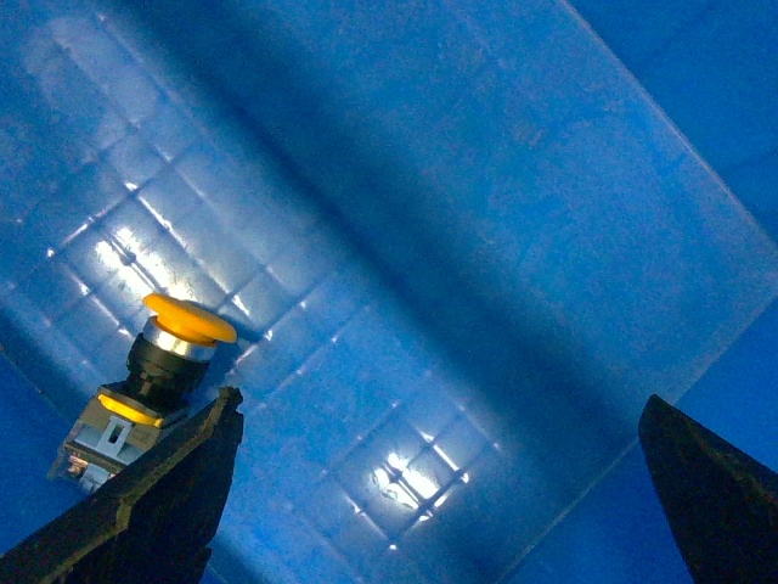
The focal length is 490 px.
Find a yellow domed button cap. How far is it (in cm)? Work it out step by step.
Location: (179, 316)
Opposite edges: (143, 298), (228, 342)
Span in pixels = √((228 − 143)² + (342 − 298)²) = 96 px
True span ≈ 3.6 cm
Depth = focal length × true span / span in pixels = 490 × 3.6 / 96 = 18.4 cm
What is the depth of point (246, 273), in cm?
21.9
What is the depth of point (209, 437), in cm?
8.5
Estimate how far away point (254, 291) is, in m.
0.220
